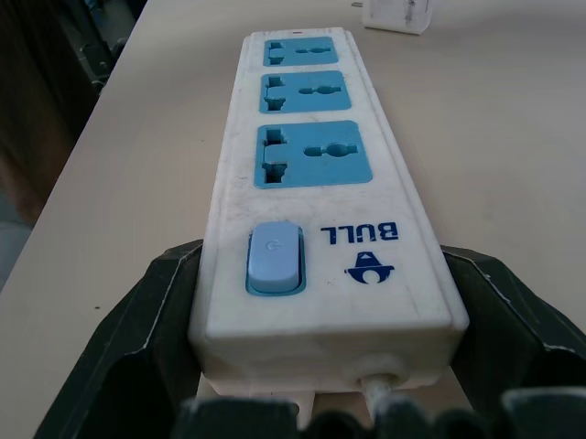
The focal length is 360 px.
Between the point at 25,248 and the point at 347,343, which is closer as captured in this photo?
the point at 347,343

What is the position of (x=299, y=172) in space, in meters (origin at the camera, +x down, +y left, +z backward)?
(-0.013, -0.003, -0.102)

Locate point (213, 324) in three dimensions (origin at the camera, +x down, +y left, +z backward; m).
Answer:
(0.020, 0.014, -0.070)

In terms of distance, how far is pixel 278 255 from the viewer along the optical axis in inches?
3.01

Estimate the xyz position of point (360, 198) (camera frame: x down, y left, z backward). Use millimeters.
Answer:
(-5, -18, -91)

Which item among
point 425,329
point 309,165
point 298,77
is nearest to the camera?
point 425,329

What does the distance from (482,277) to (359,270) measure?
0.077ft

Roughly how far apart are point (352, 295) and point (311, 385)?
2.1cm

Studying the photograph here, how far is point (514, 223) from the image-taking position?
0.131m

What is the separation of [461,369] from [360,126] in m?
0.077

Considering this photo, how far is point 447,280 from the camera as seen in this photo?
7.4cm

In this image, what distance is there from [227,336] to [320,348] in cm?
1.8

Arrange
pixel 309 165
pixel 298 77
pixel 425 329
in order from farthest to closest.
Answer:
pixel 298 77 > pixel 309 165 > pixel 425 329

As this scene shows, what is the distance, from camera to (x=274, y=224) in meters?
0.083

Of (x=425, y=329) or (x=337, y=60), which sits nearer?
(x=425, y=329)

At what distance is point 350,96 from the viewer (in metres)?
0.132

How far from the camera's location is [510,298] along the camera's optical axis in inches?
2.52

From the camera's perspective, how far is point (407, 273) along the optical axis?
0.075 m

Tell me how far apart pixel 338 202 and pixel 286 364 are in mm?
40

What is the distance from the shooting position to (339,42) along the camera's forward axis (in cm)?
17.2

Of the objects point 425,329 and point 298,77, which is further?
point 298,77

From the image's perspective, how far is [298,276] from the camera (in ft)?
0.244

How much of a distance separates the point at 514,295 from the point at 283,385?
4.7 centimetres
